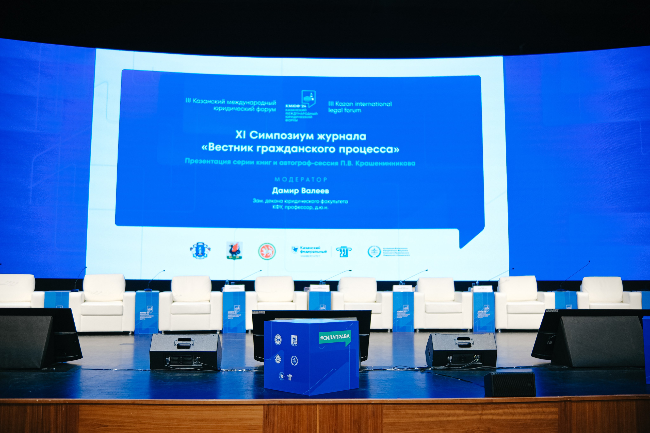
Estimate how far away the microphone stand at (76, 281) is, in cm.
941.2
